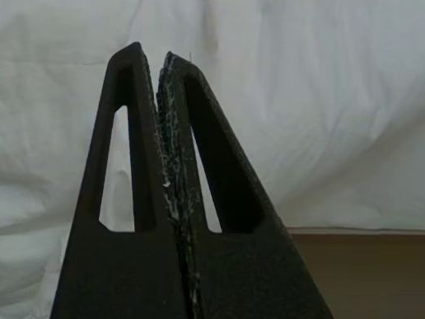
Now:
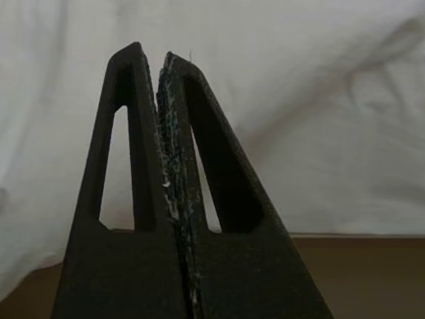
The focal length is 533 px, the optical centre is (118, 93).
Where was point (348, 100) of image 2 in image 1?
out of view
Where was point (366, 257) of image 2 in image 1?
out of view
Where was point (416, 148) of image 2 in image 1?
out of view
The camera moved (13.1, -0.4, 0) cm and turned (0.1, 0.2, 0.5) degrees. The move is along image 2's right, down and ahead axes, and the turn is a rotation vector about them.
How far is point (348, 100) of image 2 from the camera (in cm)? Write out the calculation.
Match in image 1: out of view, so can't triangulate
Depth ≈ 52.0 cm
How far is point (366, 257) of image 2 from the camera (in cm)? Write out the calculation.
Match in image 1: out of view, so can't triangulate
Depth ≈ 64.5 cm
